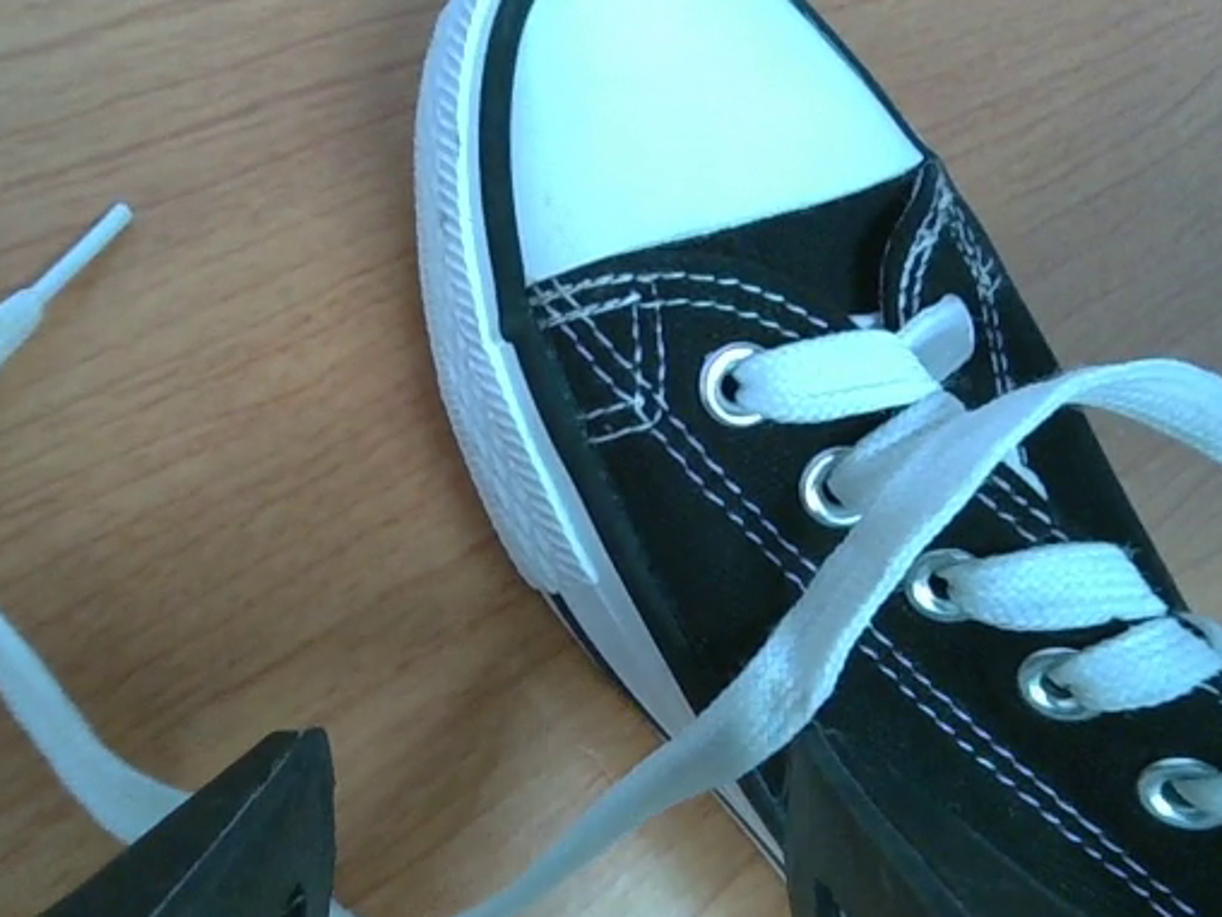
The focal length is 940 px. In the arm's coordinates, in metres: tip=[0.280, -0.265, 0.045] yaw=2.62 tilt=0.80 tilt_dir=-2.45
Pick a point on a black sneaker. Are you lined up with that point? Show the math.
Black sneaker: at (744, 362)
Going straight down, the gripper lands at: (478, 781)
Error right in the picture ≈ 0.019 m
Error up in the picture ≈ 0.047 m
Picture right, in the arm's axes = (cos(yaw), sin(yaw)) = (cos(2.62), sin(2.62)) = (-0.867, 0.498)
Picture up, in the arm's axes = (-sin(yaw), cos(yaw)) = (-0.498, -0.867)
Move = error right * picture right + error up * picture up = 0.019 * (-0.867, 0.498) + 0.047 * (-0.498, -0.867) = (-0.040, -0.031) m
New position = tip + move = (0.280, -0.265) + (-0.040, -0.031) = (0.240, -0.296) m
Length of the move = sqrt((-0.040)^2 + (-0.031)^2) = 0.051 m
Lined up (within 0.02 m)? 0.051 >= 0.02, so no
